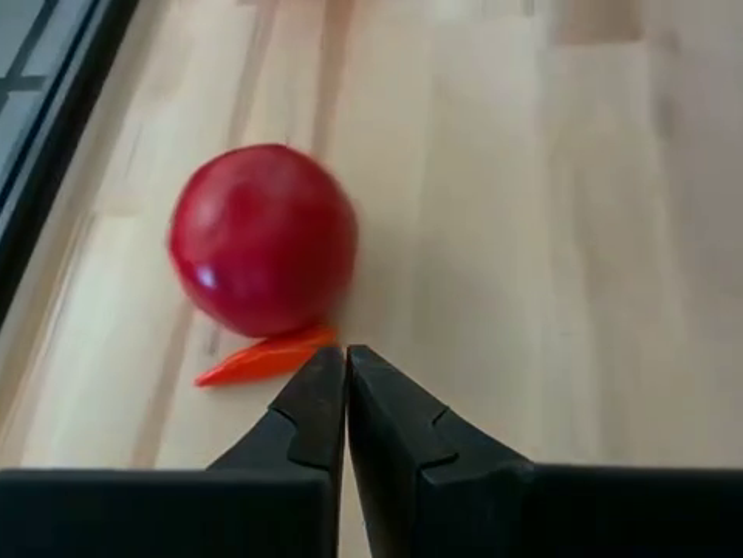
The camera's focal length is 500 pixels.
Tell me how wide the tomato is.
A) 223 mm
B) 120 mm
C) 35 mm
D) 65 mm
D

closest to cam between the carrot and the tomato?
A) the tomato
B) the carrot
A

